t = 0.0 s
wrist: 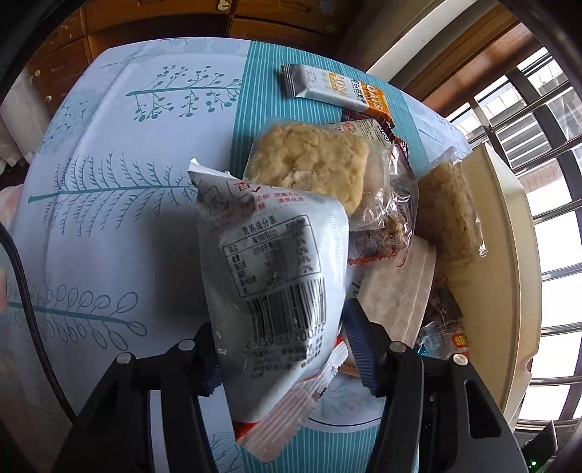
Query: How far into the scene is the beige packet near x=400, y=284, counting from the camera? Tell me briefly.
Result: It's about 5.7in away.
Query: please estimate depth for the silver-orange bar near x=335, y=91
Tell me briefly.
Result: Roughly 6.8in from the viewpoint.
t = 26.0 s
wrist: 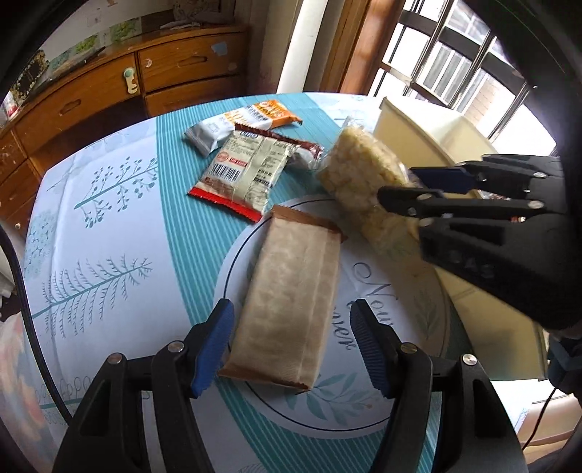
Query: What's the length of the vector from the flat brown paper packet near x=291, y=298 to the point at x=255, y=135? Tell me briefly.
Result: ~5.8in
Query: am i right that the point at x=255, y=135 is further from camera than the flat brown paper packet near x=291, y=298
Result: yes
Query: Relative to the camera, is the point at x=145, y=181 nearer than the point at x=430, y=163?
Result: no
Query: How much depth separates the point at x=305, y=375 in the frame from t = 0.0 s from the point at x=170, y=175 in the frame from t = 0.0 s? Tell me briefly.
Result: by 2.1in
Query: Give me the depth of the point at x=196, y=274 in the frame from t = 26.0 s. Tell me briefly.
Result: Looks like 5.9in.
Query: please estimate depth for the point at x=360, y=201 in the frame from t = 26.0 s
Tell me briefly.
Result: Close to 6.8in.
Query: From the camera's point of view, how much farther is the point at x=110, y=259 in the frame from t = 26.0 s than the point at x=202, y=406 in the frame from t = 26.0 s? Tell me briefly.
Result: Estimated 1.2in.
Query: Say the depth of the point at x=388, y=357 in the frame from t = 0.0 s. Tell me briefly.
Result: I'd say 2.8in.
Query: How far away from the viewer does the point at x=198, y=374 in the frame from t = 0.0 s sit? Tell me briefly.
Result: Its depth is about 2.7in.
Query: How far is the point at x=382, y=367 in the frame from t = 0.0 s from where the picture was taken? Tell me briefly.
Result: About 2.7in from the camera.
